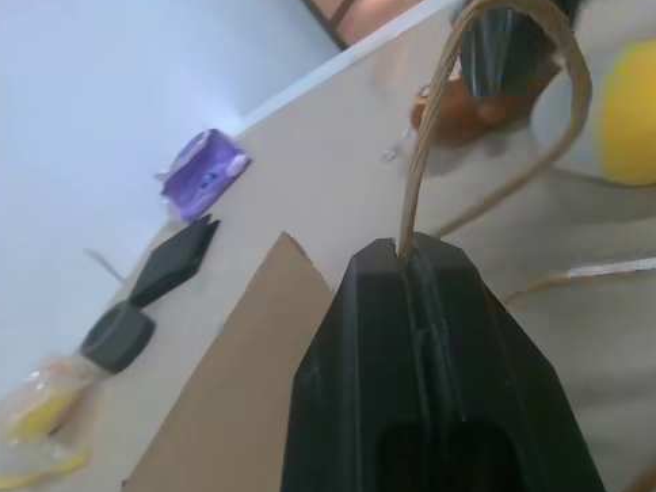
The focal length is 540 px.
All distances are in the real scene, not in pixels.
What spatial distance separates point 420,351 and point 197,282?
503 mm

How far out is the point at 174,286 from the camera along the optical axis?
0.57 meters

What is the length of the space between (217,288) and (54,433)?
0.604 feet

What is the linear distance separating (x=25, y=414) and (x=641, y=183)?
49.5 cm

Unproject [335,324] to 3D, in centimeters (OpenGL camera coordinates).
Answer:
(0.1, -1.0, -7.1)

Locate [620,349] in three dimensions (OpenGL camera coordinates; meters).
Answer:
(0.107, -0.038, -0.192)

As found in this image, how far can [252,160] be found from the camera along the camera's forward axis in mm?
720

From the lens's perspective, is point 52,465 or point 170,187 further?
point 170,187

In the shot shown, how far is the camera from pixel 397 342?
0.07 metres

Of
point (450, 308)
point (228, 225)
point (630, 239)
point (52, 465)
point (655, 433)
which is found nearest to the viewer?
point (450, 308)

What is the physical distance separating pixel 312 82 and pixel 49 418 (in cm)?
56.1

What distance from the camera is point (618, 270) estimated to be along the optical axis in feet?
0.71

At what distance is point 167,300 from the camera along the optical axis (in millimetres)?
568

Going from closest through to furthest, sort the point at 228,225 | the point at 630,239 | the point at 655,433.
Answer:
1. the point at 655,433
2. the point at 630,239
3. the point at 228,225

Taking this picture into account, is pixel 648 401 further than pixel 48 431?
No

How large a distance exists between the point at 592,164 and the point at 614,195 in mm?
27

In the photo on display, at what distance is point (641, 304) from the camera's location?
19.9cm

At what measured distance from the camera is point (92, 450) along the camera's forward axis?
43.9cm

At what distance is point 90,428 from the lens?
1.545 feet

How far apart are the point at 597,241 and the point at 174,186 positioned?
558mm

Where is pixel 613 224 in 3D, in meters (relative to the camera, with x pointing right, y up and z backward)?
(0.128, 0.010, -0.234)

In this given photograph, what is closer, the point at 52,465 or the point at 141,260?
the point at 52,465

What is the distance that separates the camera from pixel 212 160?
698 millimetres
